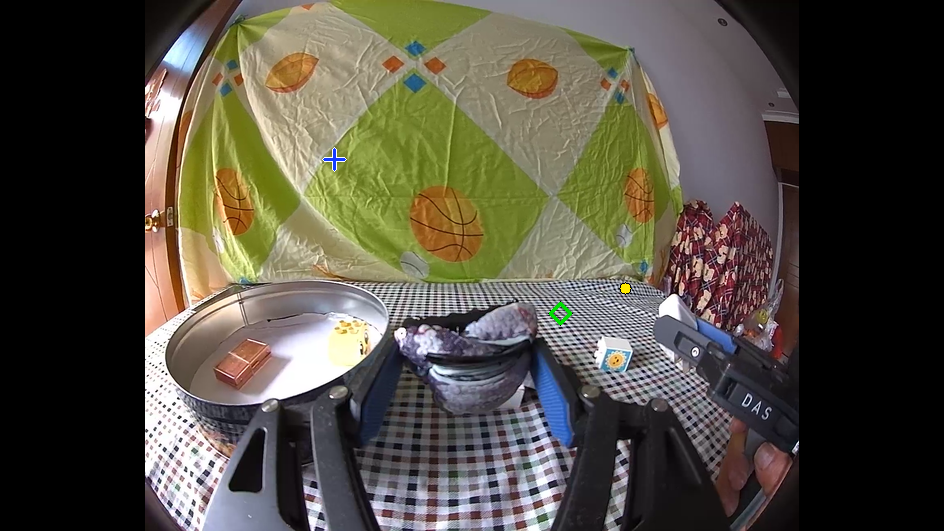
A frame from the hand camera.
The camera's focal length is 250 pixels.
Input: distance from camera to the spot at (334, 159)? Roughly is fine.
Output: 41 cm
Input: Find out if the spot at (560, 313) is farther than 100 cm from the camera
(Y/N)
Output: N
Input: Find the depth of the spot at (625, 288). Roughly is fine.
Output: 54 cm
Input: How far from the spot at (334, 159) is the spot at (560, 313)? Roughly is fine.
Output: 52 cm
